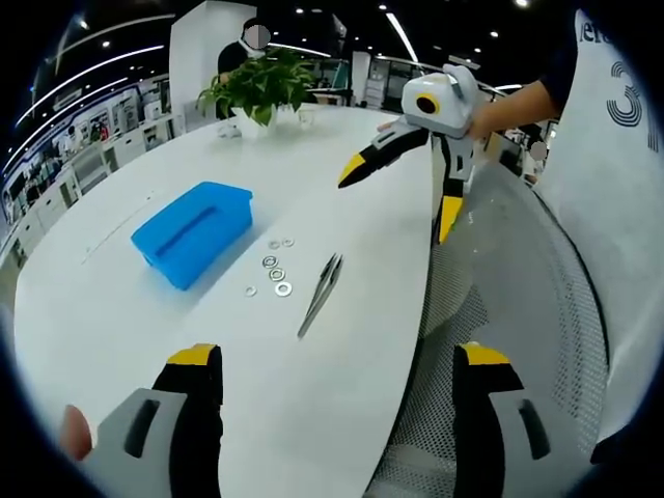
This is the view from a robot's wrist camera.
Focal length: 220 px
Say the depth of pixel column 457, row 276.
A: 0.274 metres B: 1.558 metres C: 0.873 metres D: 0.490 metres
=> A
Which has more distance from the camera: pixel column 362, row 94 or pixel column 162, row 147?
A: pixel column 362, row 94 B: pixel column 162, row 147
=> A
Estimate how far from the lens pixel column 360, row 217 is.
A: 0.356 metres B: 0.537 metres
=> A
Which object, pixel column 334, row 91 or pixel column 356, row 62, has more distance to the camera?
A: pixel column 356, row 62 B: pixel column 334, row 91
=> A
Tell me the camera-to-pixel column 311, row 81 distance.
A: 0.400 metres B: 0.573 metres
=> B
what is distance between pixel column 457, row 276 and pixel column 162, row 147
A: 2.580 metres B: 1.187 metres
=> B
